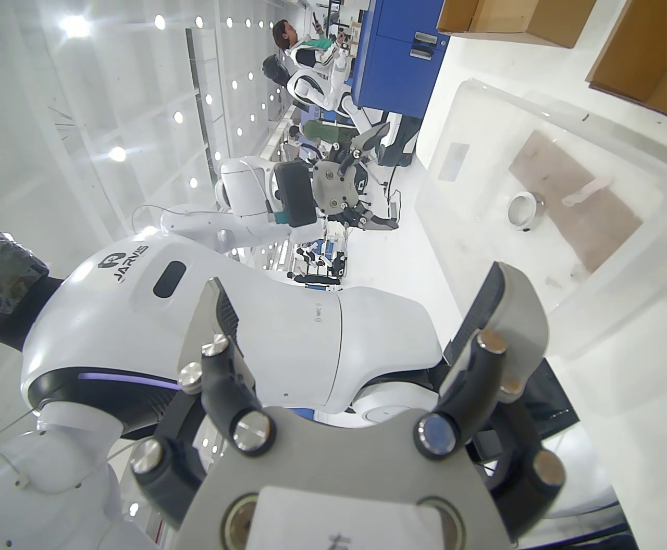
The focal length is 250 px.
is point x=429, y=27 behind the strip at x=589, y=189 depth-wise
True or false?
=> True.
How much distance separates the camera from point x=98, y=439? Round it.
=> Around 26 cm.
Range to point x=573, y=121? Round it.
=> Around 26 cm.
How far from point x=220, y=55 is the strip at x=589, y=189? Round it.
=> Around 626 cm.
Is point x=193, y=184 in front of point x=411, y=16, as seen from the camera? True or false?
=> False.
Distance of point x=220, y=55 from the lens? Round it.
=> Around 445 cm.
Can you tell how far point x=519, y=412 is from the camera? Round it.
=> Around 7 cm.
